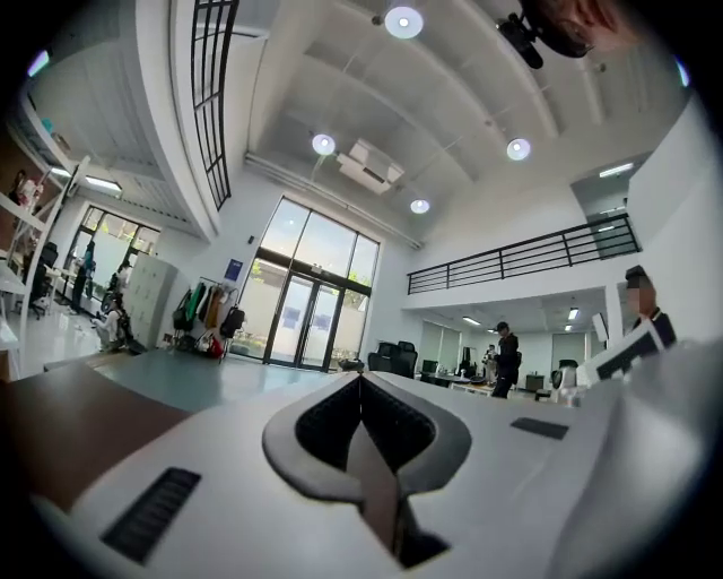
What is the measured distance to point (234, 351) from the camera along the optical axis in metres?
3.294

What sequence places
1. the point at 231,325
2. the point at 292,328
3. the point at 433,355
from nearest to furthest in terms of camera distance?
the point at 231,325 < the point at 292,328 < the point at 433,355

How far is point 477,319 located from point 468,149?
5221 millimetres

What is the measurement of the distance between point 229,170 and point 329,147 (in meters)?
2.364

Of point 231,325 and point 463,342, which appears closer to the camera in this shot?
point 231,325

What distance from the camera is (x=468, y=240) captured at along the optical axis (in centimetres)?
420.1

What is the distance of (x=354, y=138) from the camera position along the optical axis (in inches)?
145.20

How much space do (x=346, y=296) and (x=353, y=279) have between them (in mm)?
572

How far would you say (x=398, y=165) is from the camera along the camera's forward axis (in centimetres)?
370.0

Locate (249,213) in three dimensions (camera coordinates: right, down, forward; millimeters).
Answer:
(-2723, -1863, 3587)

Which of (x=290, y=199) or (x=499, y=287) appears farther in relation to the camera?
(x=290, y=199)

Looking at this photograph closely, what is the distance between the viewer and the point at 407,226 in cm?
597.3

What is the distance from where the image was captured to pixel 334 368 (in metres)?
4.469

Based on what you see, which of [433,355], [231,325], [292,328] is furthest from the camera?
[433,355]

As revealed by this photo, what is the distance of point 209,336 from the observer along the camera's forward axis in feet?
8.592

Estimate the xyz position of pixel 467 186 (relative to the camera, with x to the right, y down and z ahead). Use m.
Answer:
(3.413, -3.235, 4.367)

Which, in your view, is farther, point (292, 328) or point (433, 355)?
point (433, 355)

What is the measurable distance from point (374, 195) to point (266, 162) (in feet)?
11.473

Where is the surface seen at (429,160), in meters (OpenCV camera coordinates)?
(2.001, -3.633, 3.937)

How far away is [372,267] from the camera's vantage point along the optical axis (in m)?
5.604

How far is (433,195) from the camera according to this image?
4.994 meters

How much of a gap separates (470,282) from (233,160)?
21.194 ft

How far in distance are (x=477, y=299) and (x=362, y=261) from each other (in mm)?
3484
